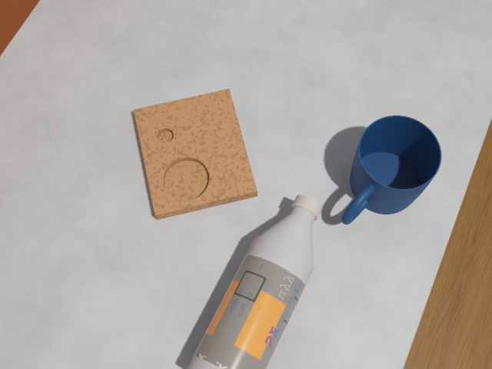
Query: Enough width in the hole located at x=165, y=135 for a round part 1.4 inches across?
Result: No
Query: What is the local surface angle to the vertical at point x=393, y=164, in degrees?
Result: 90
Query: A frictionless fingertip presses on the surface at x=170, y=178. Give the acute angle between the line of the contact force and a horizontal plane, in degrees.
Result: 89
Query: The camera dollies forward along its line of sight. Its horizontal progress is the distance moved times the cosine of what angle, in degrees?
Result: 68
